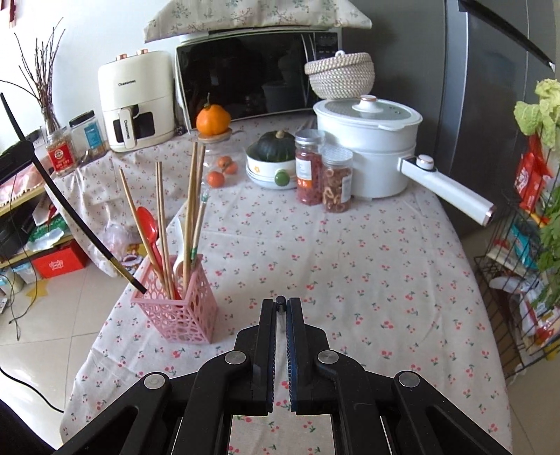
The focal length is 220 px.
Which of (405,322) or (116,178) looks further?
(116,178)

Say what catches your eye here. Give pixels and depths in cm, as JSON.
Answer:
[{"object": "pink basket", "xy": [175, 312], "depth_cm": 25.9}, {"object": "white electric pot", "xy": [371, 147], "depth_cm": 44.4}, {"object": "red spoon", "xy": [149, 224], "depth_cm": 29.6}, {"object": "squash", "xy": [273, 158], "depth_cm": 55.9}]

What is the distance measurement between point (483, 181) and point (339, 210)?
0.628m

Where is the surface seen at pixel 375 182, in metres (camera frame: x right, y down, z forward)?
(0.194, -0.108, 0.494)

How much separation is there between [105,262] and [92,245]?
3.26 inches

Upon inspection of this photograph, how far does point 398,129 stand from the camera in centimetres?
39.3

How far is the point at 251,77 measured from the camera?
0.605 metres

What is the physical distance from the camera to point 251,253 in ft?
1.454

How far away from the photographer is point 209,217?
526 mm

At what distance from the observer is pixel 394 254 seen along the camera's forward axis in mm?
414

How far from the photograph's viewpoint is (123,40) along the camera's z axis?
1.974ft

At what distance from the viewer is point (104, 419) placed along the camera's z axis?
1.69 inches

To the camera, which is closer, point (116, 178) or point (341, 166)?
point (341, 166)

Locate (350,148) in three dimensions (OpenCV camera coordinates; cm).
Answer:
(13.3, -16.5, 46.2)

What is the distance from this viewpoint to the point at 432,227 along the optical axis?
454 mm

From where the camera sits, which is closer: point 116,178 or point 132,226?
point 116,178

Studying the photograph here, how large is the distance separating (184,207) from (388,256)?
0.447 metres

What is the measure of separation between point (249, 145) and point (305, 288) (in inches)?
15.50
